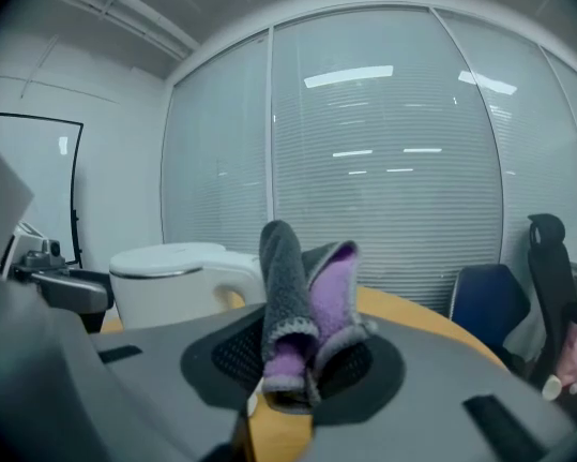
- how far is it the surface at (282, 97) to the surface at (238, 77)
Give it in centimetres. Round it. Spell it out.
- forty-three centimetres
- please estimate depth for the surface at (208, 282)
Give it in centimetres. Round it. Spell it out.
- fourteen centimetres
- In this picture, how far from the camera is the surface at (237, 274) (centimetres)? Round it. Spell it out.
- fourteen centimetres
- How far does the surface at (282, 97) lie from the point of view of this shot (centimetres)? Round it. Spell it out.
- sixty-nine centimetres
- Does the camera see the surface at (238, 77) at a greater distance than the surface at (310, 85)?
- yes
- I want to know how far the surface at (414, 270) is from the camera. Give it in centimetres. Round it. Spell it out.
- fifty-five centimetres
